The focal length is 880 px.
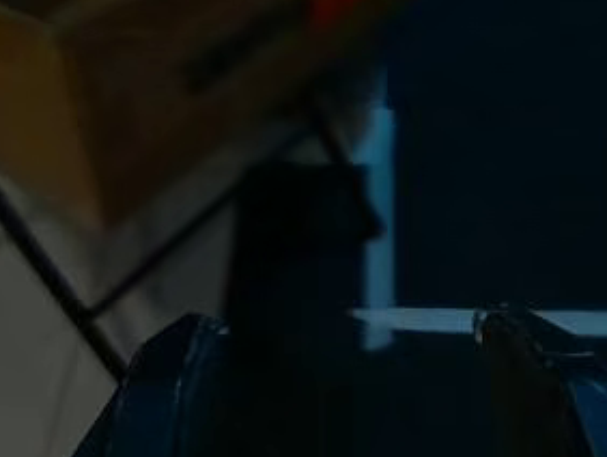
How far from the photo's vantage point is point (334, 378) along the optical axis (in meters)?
0.926

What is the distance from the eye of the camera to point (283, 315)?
3.252ft

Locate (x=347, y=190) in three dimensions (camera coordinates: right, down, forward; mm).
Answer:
(56, -47, 1111)

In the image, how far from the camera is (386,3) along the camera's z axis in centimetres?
74.9

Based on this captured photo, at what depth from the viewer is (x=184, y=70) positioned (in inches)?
22.40

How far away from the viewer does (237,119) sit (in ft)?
2.123

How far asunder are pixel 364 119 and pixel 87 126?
72.8 cm

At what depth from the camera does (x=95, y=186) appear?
0.560 meters

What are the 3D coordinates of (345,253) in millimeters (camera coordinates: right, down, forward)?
(50, 30, 1051)

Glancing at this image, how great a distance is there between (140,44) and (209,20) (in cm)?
5.8

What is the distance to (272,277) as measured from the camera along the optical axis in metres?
1.036

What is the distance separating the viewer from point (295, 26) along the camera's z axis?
0.647m

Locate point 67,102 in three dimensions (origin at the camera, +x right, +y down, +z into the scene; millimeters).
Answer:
(-138, -74, 512)

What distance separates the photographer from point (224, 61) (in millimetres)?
597
